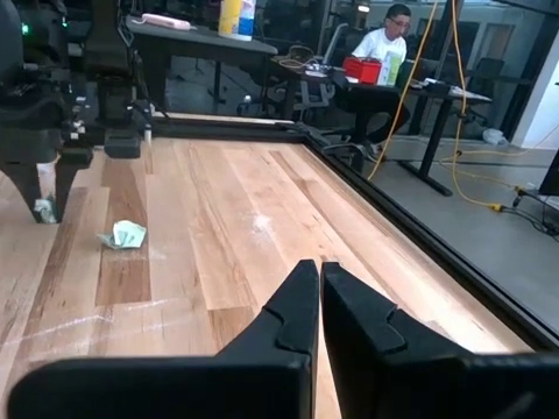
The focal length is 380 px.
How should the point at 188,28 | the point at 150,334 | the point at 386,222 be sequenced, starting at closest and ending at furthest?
1. the point at 150,334
2. the point at 386,222
3. the point at 188,28

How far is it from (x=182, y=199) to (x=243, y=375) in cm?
48.0

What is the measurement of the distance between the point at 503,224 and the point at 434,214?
516mm

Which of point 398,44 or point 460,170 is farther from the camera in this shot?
point 460,170

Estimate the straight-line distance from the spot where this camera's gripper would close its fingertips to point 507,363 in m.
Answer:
0.075

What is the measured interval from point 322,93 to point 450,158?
5.412ft

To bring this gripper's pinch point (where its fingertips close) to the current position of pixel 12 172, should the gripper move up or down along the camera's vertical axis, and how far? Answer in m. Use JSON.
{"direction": "up", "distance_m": 0.052}

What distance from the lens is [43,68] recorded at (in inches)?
12.29

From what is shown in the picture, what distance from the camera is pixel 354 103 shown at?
8.870ft

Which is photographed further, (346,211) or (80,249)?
(346,211)

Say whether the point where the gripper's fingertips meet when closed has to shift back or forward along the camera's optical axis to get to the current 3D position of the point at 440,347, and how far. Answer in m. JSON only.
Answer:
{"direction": "back", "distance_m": 0.050}

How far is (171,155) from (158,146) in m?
0.050

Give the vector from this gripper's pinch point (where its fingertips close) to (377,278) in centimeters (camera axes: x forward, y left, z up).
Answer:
(28.8, -9.2, -5.5)

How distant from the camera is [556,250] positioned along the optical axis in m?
2.371

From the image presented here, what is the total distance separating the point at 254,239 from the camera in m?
0.433

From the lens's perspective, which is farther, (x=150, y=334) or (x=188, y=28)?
(x=188, y=28)

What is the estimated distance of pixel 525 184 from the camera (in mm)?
3338

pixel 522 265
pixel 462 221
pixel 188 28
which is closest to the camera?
pixel 188 28

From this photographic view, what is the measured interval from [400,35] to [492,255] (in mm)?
1581

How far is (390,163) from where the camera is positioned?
356.1 centimetres

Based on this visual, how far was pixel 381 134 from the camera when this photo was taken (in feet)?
9.804

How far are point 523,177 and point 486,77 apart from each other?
1183 millimetres

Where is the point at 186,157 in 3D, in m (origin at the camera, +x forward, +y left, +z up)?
(0.640, 0.156, 0.087)

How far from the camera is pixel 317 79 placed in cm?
250.4

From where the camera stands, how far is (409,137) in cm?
359.9

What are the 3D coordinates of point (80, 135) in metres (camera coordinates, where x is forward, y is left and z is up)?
(0.368, 0.192, 0.072)

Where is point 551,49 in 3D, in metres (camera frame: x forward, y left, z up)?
(3.858, -2.850, 1.678)
